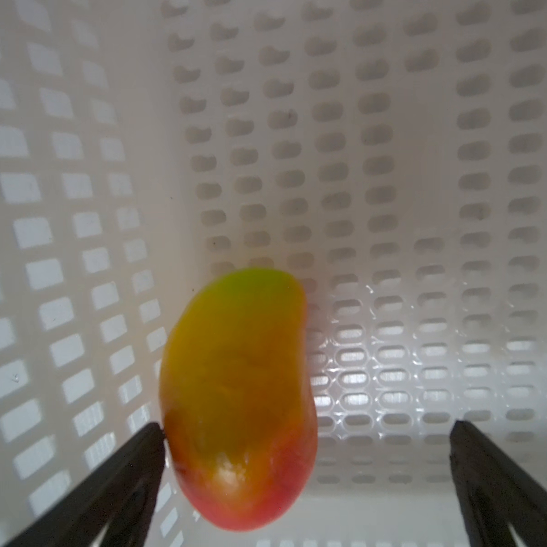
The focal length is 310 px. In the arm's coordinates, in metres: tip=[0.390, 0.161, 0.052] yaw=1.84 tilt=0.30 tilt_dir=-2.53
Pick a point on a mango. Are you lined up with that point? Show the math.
Mango: pixel (237, 402)
Going straight down, the gripper lands at: (304, 440)
Gap right in the image ≈ -0.017 m
Gap up in the image ≈ 0.017 m
Image right, in the arm's axes = (cos(yaw), sin(yaw)) = (cos(1.84), sin(1.84)) = (-0.266, 0.964)
Image up, in the arm's axes = (-sin(yaw), cos(yaw)) = (-0.964, -0.266)
Move = gap right × image right + gap up × image up = -0.017 × (-0.266, 0.964) + 0.017 × (-0.964, -0.266) = (-0.012, -0.021) m
Target = tip + move = (0.390, 0.161) + (-0.012, -0.021) = (0.378, 0.140) m
Distance to move = √((-0.012)² + (-0.021)²) = 0.024 m
Lined up (within 0.02 m)? 0.024 ≥ 0.02, so no
